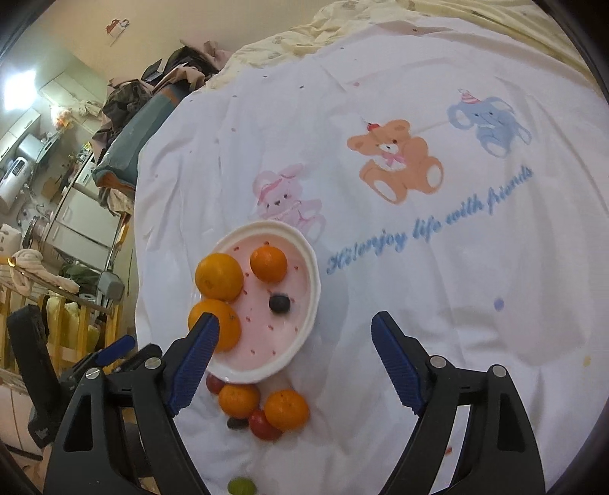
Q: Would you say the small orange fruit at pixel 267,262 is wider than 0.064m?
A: no
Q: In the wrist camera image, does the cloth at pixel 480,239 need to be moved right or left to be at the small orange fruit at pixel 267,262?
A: left
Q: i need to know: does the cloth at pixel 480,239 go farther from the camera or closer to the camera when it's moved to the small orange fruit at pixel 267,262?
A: farther
